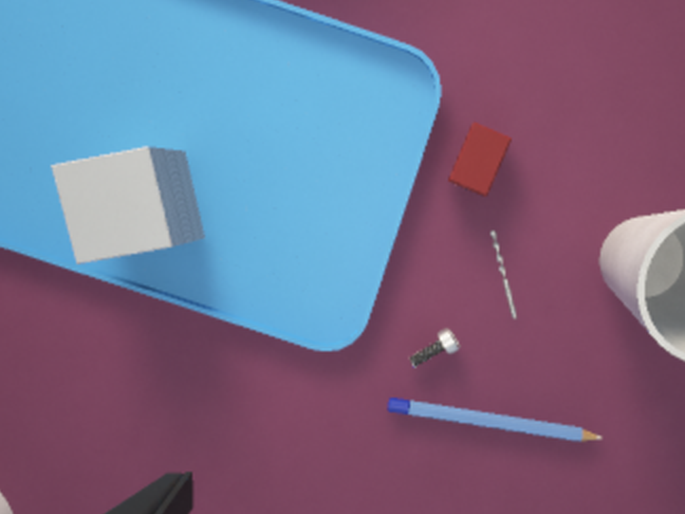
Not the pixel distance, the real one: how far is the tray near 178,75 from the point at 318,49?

8.3 cm

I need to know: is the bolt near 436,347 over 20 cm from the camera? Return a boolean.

True

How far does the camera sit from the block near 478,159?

34.6 cm

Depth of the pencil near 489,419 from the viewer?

37.4 cm

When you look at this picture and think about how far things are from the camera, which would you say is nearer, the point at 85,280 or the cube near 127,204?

The cube near 127,204

